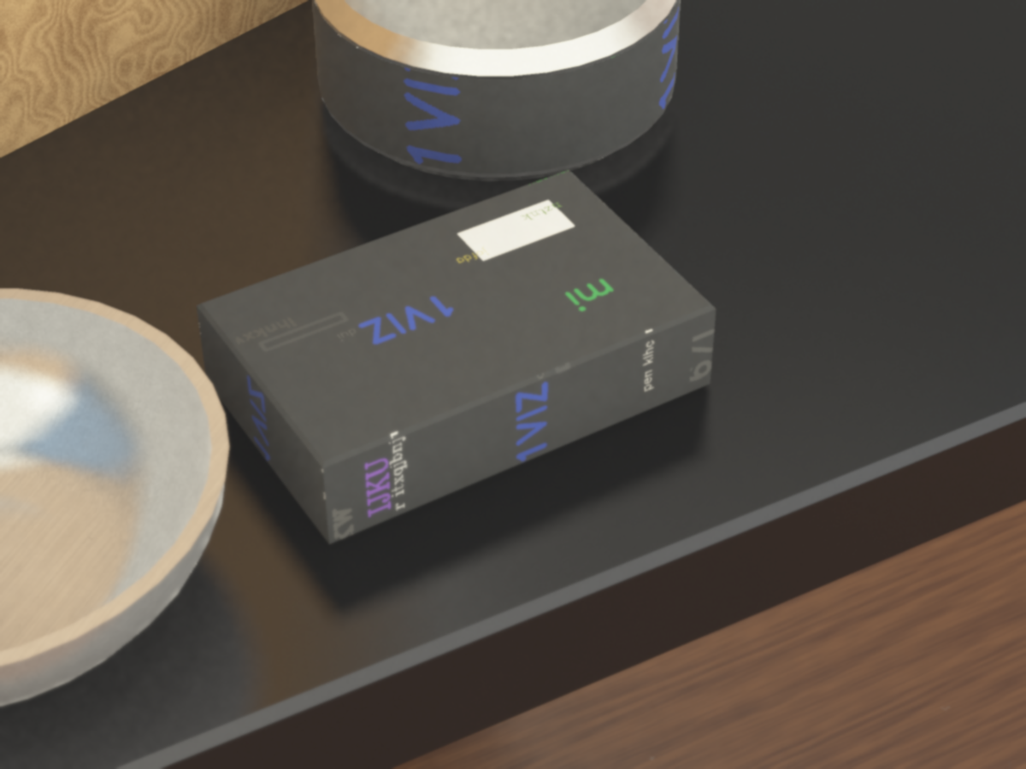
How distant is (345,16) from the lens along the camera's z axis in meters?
0.47

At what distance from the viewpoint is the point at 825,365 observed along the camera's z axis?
438mm

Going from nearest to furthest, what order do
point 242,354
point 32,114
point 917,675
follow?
1. point 242,354
2. point 32,114
3. point 917,675

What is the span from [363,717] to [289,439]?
0.05 meters

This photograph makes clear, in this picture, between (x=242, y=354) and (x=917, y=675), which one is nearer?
(x=242, y=354)

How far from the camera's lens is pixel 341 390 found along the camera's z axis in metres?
0.40

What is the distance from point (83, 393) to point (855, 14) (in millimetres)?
231

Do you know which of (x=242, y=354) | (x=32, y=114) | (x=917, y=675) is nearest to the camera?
(x=242, y=354)

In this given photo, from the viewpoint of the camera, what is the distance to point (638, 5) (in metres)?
0.47

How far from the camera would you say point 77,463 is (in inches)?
16.03

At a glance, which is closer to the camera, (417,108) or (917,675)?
(417,108)

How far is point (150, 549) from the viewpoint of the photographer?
388 mm

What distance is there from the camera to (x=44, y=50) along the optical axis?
19.17 inches

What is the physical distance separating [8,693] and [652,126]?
0.22 meters

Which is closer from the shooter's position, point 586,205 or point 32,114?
point 586,205

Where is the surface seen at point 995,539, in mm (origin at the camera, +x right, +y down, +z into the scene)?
(365, 117, 1620)

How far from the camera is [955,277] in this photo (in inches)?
18.08

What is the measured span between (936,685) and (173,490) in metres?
1.19

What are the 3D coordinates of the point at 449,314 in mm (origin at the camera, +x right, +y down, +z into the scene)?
(-12, -14, 417)

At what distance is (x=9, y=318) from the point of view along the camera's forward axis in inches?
16.06

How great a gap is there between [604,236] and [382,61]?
70 millimetres

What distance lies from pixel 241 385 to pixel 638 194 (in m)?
0.11

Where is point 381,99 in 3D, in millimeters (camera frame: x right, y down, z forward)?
(-29, -63, 475)
